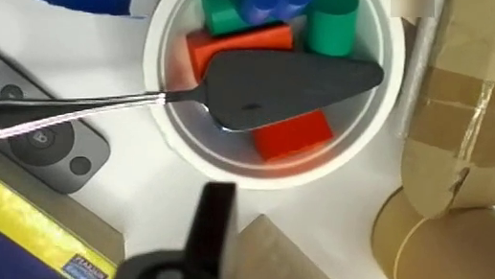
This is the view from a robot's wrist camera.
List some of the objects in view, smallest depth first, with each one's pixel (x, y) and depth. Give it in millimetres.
red block: [201, 47]; 410 mm
red block: [274, 142]; 426 mm

